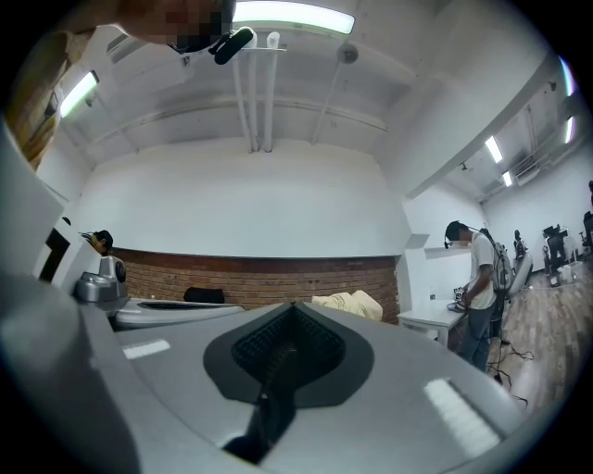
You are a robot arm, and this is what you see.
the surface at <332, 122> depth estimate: 5 ft
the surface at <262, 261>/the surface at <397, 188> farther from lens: The surface at <397, 188>
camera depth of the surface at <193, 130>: 5 ft
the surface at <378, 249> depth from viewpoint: 5 ft
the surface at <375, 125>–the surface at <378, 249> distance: 6 ft
